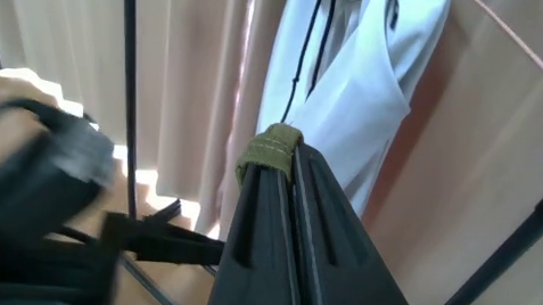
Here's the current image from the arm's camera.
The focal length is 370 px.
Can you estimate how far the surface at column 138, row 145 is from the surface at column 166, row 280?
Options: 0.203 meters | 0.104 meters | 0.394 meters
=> 0.394 meters
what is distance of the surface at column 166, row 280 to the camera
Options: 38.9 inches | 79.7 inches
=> 38.9 inches
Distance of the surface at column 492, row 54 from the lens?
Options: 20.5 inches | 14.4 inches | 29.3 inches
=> 20.5 inches
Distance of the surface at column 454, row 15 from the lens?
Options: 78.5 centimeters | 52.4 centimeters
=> 52.4 centimeters
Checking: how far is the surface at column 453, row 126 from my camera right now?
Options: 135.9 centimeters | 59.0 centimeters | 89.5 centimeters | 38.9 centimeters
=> 59.0 centimeters
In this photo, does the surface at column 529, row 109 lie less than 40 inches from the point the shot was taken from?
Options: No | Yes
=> Yes
